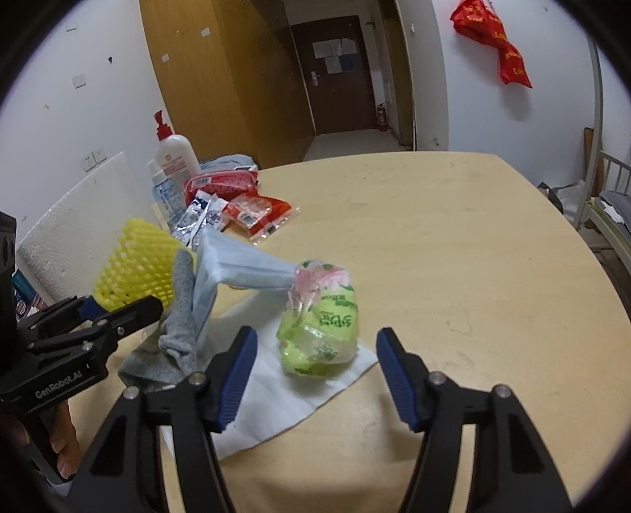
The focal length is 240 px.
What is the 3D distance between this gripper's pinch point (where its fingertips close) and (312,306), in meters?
0.021

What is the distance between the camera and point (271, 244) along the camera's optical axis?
26.2 centimetres

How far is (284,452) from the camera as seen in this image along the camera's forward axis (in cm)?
11.1

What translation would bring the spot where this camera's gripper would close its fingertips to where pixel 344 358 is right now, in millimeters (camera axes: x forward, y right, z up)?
(3, 15, -15)

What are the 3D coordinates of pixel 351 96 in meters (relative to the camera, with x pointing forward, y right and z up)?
(3.064, 0.557, 2.697)

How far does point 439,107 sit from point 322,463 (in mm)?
1734

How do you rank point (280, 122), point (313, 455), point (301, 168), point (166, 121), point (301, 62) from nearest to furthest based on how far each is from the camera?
point (313, 455), point (301, 168), point (166, 121), point (280, 122), point (301, 62)

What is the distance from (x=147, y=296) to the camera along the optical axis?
0.123 m

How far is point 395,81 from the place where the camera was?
200.0 cm

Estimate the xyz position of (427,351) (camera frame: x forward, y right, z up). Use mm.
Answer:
(140, 73, -55)

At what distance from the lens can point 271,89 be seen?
1758 millimetres

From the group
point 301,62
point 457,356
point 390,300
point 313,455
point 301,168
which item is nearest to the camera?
point 313,455

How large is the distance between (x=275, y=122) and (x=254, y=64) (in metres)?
0.602

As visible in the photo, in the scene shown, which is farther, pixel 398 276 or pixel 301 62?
pixel 301 62

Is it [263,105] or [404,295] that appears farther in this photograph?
[263,105]

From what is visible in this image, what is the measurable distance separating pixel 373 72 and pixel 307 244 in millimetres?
3954

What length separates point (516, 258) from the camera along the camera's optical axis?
173 mm

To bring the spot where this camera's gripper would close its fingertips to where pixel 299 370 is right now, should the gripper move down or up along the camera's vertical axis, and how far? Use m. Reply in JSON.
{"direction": "down", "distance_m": 0.019}

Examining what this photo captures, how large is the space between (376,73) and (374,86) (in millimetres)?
229

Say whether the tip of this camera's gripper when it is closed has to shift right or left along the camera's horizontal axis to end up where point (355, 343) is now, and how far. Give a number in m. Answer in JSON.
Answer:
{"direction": "right", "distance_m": 0.022}

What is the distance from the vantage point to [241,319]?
0.616 ft

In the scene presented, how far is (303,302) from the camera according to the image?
0.487 feet

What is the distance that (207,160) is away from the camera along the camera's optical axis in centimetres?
155.5

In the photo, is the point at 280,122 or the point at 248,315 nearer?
the point at 248,315

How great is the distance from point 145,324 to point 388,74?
3.446m

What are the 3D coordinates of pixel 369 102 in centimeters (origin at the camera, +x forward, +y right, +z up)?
(308.5, 84.5, 262.2)

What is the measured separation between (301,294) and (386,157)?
1.133 feet
